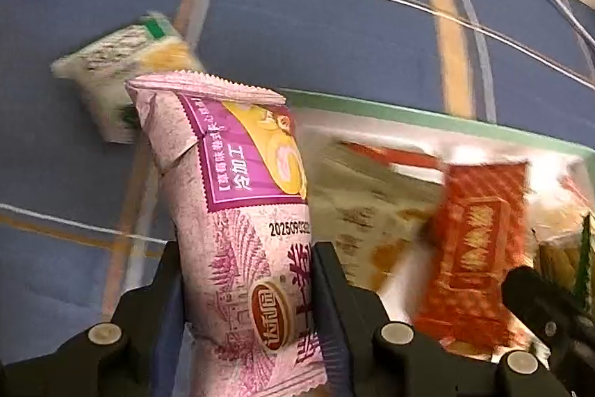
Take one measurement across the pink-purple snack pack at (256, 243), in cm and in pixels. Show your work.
True span ≈ 3.5 cm
Opposite edges: (180, 256), (310, 235)
Apparent span = sqrt((310 - 180)^2 + (256 - 235)^2) = 132 px
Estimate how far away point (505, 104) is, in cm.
30.5
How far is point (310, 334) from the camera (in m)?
0.105
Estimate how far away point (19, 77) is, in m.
0.243
